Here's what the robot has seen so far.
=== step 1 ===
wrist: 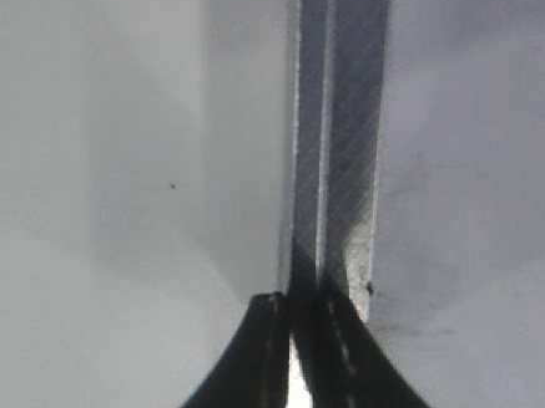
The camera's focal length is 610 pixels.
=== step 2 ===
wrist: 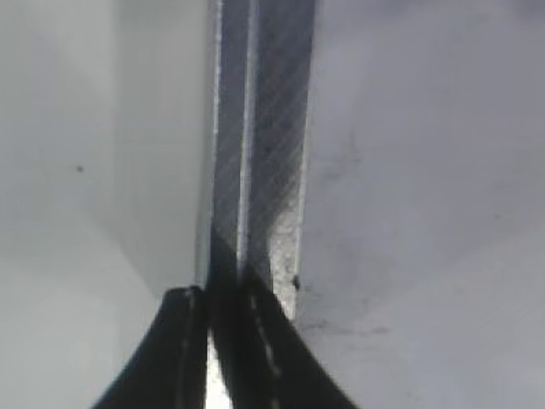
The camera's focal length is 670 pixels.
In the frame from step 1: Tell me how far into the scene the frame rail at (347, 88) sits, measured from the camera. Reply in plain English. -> Close to 0.109 m.
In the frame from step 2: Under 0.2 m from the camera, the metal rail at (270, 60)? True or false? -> True
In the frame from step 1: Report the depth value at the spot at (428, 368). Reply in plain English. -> I'd say 0.129 m.
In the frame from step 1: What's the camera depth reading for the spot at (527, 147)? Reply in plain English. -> It's 0.113 m away.
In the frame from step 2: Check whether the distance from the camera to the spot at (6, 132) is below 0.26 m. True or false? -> True
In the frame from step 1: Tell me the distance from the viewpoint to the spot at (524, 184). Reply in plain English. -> I'd estimate 0.116 m.
